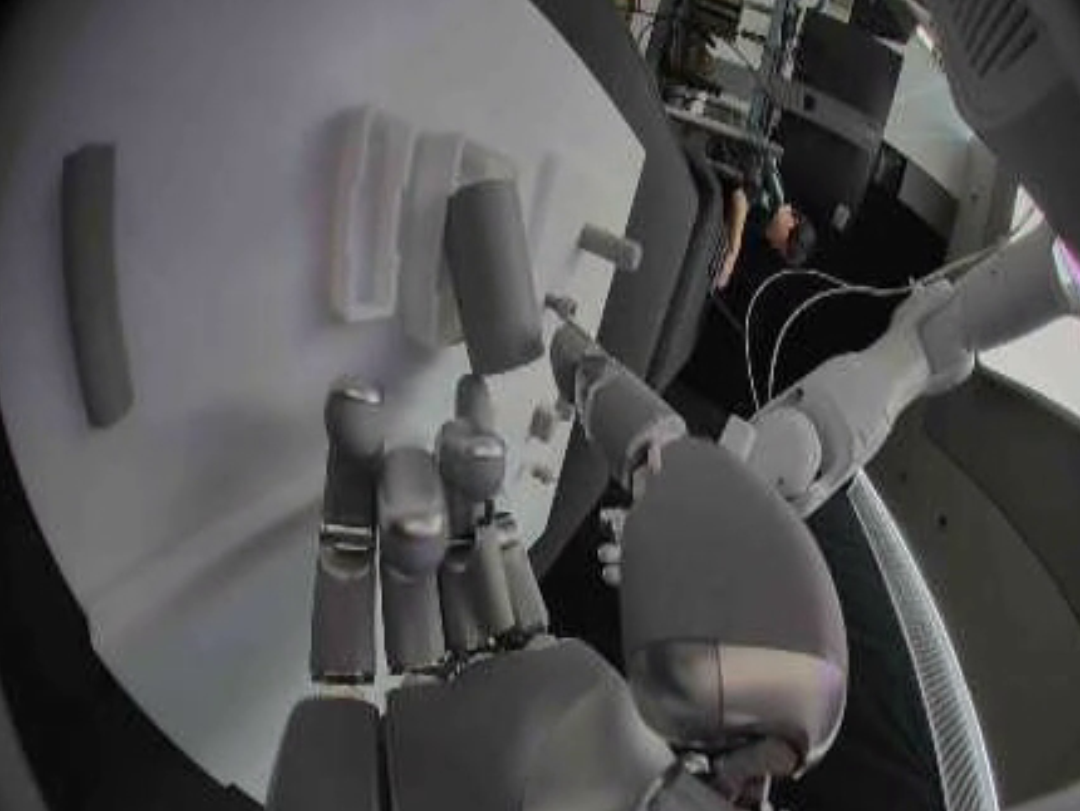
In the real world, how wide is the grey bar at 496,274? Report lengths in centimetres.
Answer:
About 2.8 centimetres.
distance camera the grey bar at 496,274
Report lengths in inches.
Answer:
About 4.4 inches.
